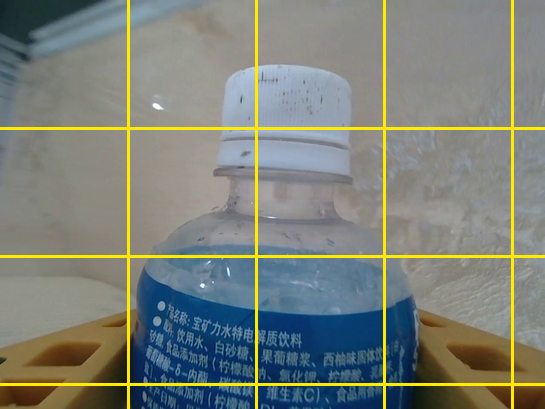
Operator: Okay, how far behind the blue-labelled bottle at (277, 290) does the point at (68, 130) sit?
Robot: approximately 303 mm
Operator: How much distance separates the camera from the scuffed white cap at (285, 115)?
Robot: approximately 67 mm
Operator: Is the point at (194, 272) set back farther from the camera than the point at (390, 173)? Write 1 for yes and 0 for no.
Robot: 0
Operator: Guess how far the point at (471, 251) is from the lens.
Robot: approximately 156 mm
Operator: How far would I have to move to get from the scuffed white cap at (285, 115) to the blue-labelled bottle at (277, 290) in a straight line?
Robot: approximately 34 mm
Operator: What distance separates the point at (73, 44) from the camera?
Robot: approximately 378 mm
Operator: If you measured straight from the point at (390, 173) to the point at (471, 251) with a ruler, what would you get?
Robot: approximately 54 mm
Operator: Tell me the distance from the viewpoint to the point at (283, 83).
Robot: approximately 68 mm
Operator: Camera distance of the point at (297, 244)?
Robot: approximately 62 mm
